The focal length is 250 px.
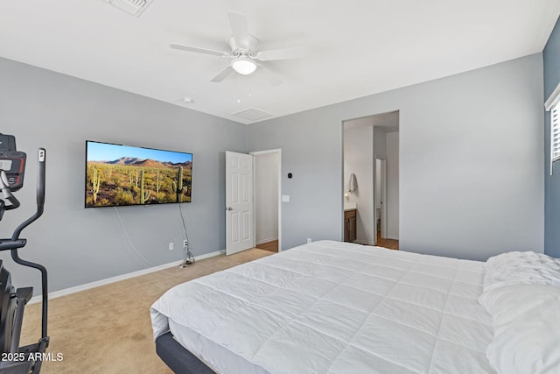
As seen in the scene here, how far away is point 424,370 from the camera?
2.77ft

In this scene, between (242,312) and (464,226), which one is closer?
(242,312)

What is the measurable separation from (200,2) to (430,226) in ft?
11.0

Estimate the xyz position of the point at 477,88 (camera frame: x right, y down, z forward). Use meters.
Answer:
(2.26, -1.13, 2.85)

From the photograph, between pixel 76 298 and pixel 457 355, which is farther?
pixel 76 298

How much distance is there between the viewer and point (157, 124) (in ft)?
12.5

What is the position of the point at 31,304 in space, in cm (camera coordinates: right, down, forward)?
(-267, 126, 267)

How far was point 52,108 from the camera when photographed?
2.88m

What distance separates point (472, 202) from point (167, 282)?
153 inches

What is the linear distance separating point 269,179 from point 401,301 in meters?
4.89

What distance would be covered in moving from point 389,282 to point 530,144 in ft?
7.71

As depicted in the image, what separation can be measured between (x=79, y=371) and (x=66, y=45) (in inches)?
109

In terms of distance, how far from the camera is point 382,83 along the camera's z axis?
326 centimetres

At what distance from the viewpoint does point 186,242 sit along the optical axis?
416 centimetres

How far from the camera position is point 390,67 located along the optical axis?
282cm

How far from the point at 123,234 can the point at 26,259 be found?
0.96 m

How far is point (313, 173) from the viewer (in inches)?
168

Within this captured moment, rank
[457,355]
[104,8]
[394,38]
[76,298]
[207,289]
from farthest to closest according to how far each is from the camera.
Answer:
[76,298], [394,38], [104,8], [207,289], [457,355]

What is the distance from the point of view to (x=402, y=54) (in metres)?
2.55

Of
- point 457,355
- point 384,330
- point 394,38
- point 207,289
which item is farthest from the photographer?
point 394,38

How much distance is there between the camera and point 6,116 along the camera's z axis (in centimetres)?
261

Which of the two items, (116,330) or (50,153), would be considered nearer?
(116,330)

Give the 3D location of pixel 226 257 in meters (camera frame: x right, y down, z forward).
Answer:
(-0.97, 1.27, 4.51)
